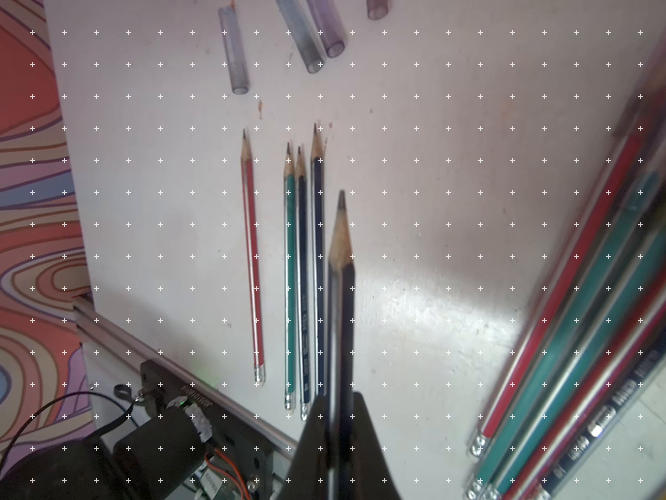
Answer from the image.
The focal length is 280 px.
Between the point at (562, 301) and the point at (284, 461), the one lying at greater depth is the point at (284, 461).
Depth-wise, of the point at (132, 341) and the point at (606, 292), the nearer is the point at (606, 292).
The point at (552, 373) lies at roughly 12.7 centimetres from the camera.
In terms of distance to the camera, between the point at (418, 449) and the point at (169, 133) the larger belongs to the point at (169, 133).
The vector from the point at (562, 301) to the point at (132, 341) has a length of 43.2 centimetres.
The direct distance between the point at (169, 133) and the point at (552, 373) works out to 31.3 centimetres.
